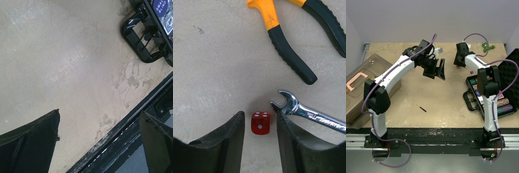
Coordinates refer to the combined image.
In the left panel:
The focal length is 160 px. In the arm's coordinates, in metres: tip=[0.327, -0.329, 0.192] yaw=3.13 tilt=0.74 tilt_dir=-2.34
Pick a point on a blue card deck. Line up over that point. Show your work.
Blue card deck: at (166, 11)
Where the gripper would land: (52, 74)
Offset right in the picture: about 0.256 m
Offset up in the picture: about 0.125 m
Picture right, in the arm's axes = (cos(yaw), sin(yaw)) = (cos(3.13), sin(3.13)) = (-1.000, 0.012)
Picture up, in the arm's axes = (-sin(yaw), cos(yaw)) = (-0.012, -1.000)
Move = offset right * picture right + offset up * picture up = 0.256 * (-1.000, 0.012) + 0.125 * (-0.012, -1.000) = (-0.258, -0.122) m
New position = tip + move = (0.327, -0.329) + (-0.258, -0.122) = (0.069, -0.451) m
Distance to move = sqrt((-0.258)^2 + (-0.122)^2) = 0.285 m
Lined up to begin with (within 0.02 m)? 0.285 >= 0.02, so no
